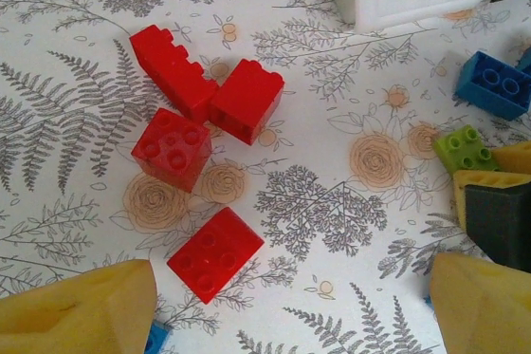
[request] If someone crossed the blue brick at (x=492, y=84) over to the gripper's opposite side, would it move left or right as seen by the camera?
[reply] left
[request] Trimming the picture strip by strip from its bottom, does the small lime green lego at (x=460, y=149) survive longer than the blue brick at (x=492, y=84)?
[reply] no
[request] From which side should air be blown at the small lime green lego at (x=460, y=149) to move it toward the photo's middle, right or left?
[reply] right
